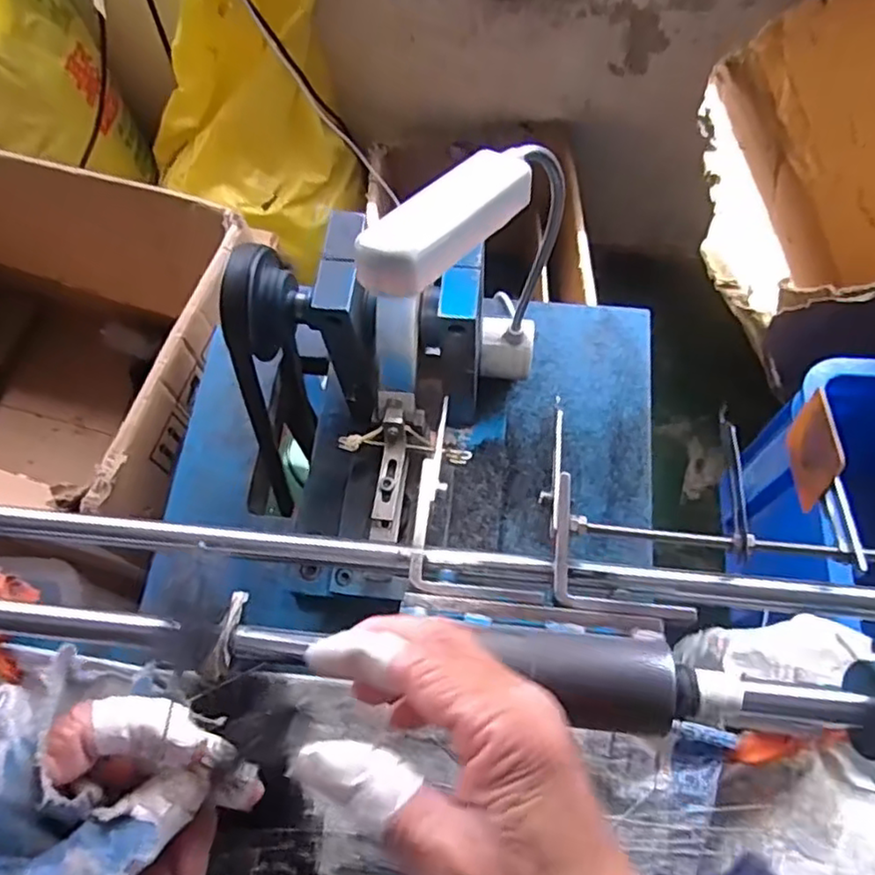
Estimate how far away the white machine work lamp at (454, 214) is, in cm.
24.4
